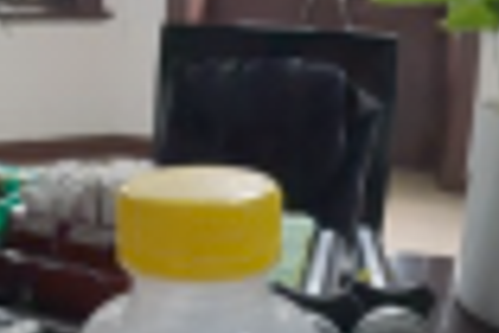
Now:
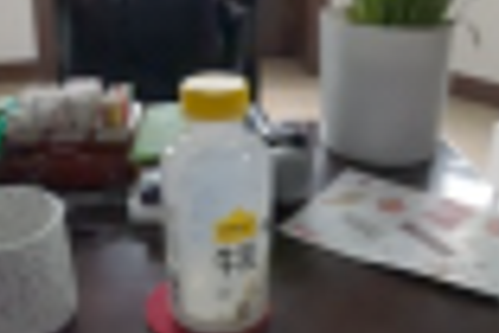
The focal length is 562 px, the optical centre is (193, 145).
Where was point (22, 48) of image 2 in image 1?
[144, 124]
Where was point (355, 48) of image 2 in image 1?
out of view
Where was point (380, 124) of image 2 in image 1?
out of view
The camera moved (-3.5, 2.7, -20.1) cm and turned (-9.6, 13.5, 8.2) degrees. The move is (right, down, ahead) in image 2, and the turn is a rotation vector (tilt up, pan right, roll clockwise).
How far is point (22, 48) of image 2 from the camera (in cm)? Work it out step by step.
Match in image 1: (144, 124)
Lens distortion: too large to triangulate
Estimated depth: about 354.5 cm
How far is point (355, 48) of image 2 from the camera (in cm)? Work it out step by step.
Match in image 1: out of view, so can't triangulate
Estimated depth: about 57.2 cm
